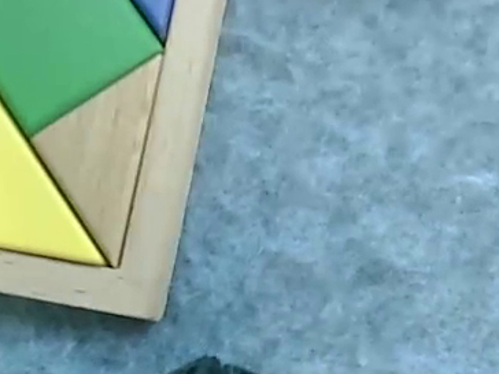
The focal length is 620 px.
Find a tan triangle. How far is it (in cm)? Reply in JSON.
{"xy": [89, 150], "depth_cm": 13.4}
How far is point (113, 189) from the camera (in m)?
0.133
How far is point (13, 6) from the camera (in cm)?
13.8
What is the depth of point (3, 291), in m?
0.132
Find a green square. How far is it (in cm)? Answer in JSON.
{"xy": [59, 30], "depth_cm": 13.7}
